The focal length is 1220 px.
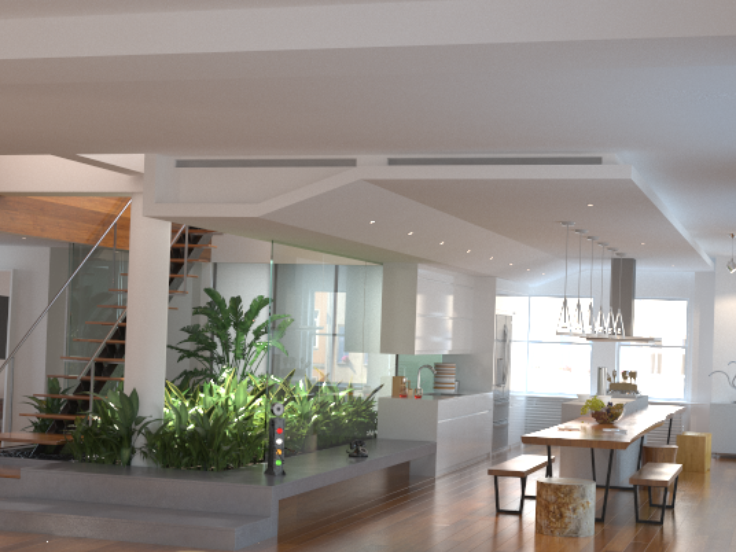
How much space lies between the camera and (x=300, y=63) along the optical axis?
17.1 ft

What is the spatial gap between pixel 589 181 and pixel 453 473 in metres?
6.11

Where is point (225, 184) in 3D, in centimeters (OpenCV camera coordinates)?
(-99, -64, 864)

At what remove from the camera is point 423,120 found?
687 cm

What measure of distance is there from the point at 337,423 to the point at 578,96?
6548 millimetres

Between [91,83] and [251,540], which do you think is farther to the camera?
[251,540]

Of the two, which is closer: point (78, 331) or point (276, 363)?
point (276, 363)

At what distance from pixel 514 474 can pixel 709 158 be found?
3.52 m

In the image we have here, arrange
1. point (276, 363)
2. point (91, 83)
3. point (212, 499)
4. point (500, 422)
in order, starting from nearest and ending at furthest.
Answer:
point (91, 83) < point (212, 499) < point (276, 363) < point (500, 422)

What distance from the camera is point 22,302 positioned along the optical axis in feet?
46.2

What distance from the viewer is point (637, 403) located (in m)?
14.2

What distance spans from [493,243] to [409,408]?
200 cm

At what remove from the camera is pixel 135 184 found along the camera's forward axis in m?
9.99

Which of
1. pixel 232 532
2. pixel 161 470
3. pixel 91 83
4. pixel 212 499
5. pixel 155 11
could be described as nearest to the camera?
pixel 155 11

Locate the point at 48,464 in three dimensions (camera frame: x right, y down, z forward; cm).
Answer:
(-252, 150, 976)

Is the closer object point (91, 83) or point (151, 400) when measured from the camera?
point (91, 83)

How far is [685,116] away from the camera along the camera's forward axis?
638 centimetres

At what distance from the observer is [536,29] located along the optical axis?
4.62 m

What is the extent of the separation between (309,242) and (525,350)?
719 cm

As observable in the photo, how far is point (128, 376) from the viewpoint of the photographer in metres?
9.96

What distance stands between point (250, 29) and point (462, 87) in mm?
1302

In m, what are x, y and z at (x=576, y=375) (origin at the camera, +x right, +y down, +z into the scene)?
(3.04, 1.45, 17.60)

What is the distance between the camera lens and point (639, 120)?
6.56 m
